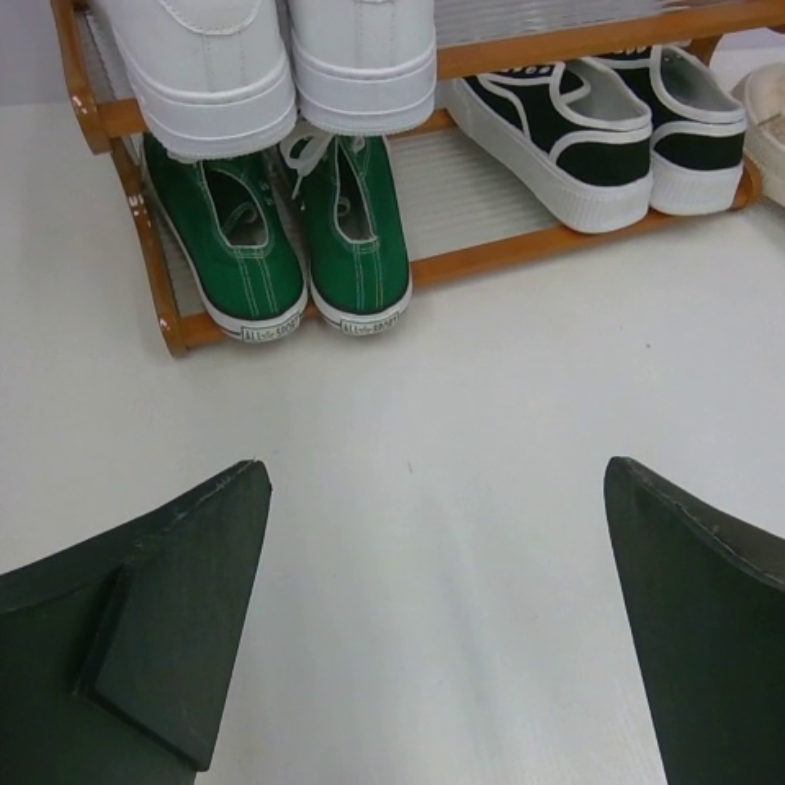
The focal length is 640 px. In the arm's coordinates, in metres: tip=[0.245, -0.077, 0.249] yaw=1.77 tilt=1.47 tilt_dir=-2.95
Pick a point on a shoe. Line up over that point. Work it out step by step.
Shoe: pixel (561, 123)
Going straight down, the gripper lands at: (408, 676)
Error right in the image ≈ 0.099 m
Error up in the image ≈ 0.354 m
Image right, in the arm's axes = (cos(yaw), sin(yaw)) = (cos(1.77), sin(1.77)) = (-0.198, 0.980)
Image up, in the arm's axes = (-sin(yaw), cos(yaw)) = (-0.980, -0.198)
Move = error right · image right + error up · image up = 0.099 · (-0.198, 0.980) + 0.354 · (-0.980, -0.198) = (-0.367, 0.027) m
Goal = tip + move = (0.245, -0.077) + (-0.367, 0.027) = (-0.122, -0.050) m
Distance to move = √((-0.367)² + 0.027²) = 0.368 m
Lined up before the move (within 0.02 m)? 0.368 ≥ 0.02, so no
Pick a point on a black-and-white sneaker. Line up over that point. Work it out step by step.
Black-and-white sneaker: pixel (700, 123)
Going straight down, the gripper lands at: (408, 676)
Error right in the image ≈ 0.199 m
Error up in the image ≈ 0.352 m
Image right, in the arm's axes = (cos(yaw), sin(yaw)) = (cos(1.77), sin(1.77)) = (-0.198, 0.980)
Image up, in the arm's axes = (-sin(yaw), cos(yaw)) = (-0.980, -0.198)
Move = error right · image right + error up · image up = 0.199 · (-0.198, 0.980) + 0.352 · (-0.980, -0.198) = (-0.384, 0.125) m
Goal = tip + move = (0.245, -0.077) + (-0.384, 0.125) = (-0.139, 0.048) m
Distance to move = √((-0.384)² + 0.125²) = 0.404 m
Lined up before the move (within 0.02 m)? 0.404 ≥ 0.02, so no
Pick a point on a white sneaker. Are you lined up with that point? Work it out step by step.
White sneaker: pixel (365, 53)
Going straight down, the gripper lands at: (408, 676)
Error right in the image ≈ -0.031 m
Error up in the image ≈ 0.229 m
Image right, in the arm's axes = (cos(yaw), sin(yaw)) = (cos(1.77), sin(1.77)) = (-0.198, 0.980)
Image up, in the arm's axes = (-sin(yaw), cos(yaw)) = (-0.980, -0.198)
Move = error right · image right + error up · image up = -0.031 · (-0.198, 0.980) + 0.229 · (-0.980, -0.198) = (-0.218, -0.076) m
Goal = tip + move = (0.245, -0.077) + (-0.218, -0.076) = (0.027, -0.153) m
Distance to move = √((-0.218)² + (-0.076)²) = 0.231 m
Lined up (within 0.02 m)? 0.231 ≥ 0.02, so no
